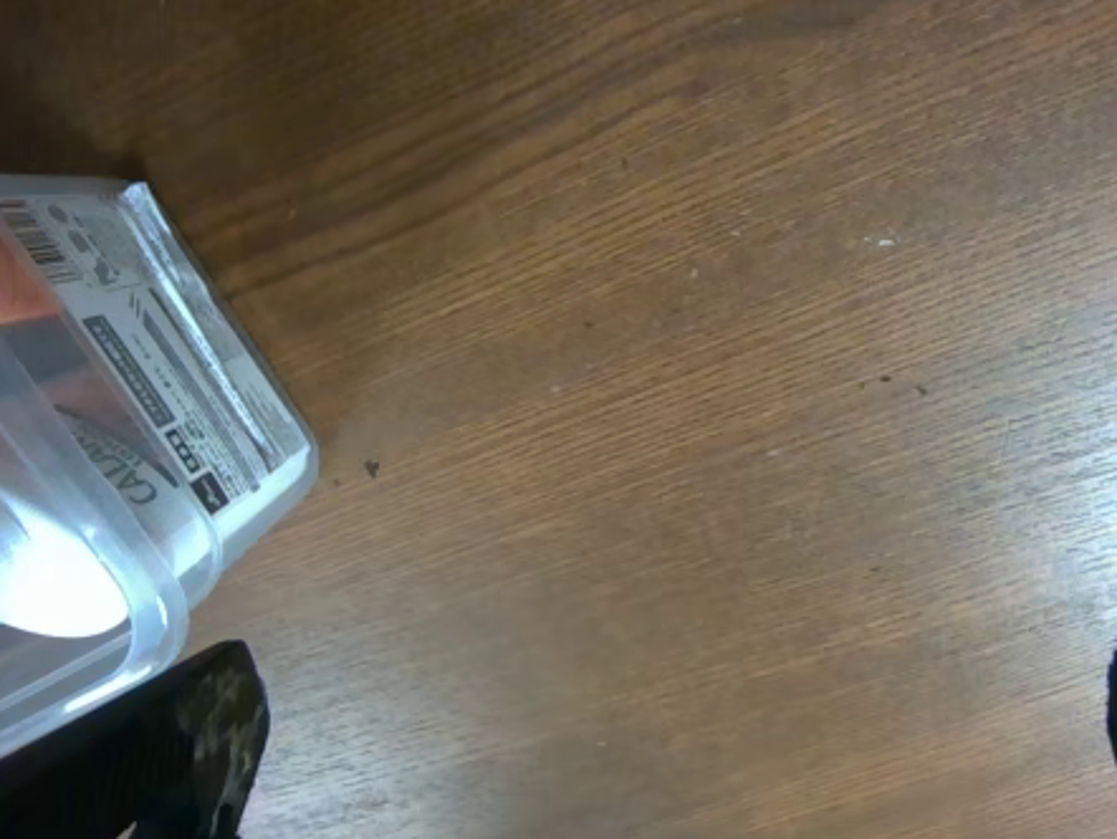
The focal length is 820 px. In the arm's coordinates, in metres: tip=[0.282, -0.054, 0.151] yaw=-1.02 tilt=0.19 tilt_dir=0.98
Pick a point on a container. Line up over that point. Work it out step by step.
Container: at (64, 501)
Where the gripper would land: (699, 368)
Error right in the picture ≈ -0.127 m
Error up in the picture ≈ -0.009 m
Picture right, in the arm's axes = (cos(yaw), sin(yaw)) = (cos(-1.02), sin(-1.02)) = (0.523, -0.852)
Picture up, in the arm's axes = (-sin(yaw), cos(yaw)) = (0.852, 0.523)
Move = error right × picture right + error up × picture up = -0.127 × (0.523, -0.852) + (-0.009) × (0.852, 0.523) = (-0.074, 0.103) m
Target = tip + move = (0.282, -0.054) + (-0.074, 0.103) = (0.208, 0.049) m
Distance to move = √((-0.074)² + 0.103²) = 0.127 m
Lined up to begin with (within 0.02 m)? 0.127 ≥ 0.02, so no
